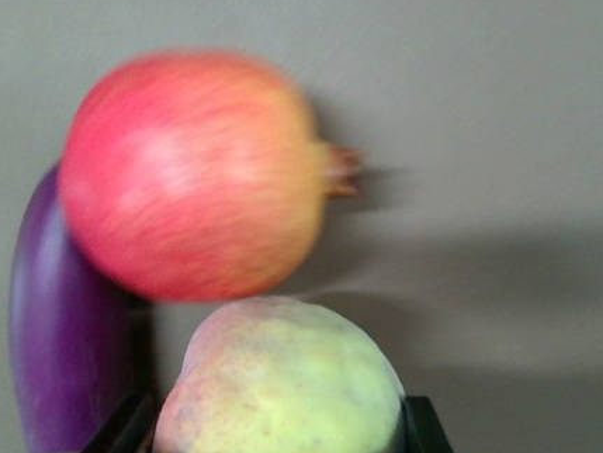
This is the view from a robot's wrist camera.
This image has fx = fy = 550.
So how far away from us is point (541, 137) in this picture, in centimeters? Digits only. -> 18.9
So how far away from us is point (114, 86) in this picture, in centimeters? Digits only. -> 15.3
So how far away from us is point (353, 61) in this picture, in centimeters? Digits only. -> 19.7
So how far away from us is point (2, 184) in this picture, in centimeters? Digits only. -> 22.5
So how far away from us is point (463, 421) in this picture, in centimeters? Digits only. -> 20.4
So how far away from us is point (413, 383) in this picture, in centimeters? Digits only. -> 20.5
